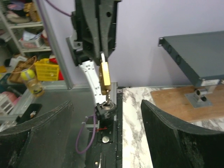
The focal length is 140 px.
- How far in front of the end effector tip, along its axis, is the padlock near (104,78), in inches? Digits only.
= 1.1
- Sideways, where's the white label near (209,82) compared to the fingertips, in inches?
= right by 11.8
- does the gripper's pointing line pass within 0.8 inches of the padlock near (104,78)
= Yes
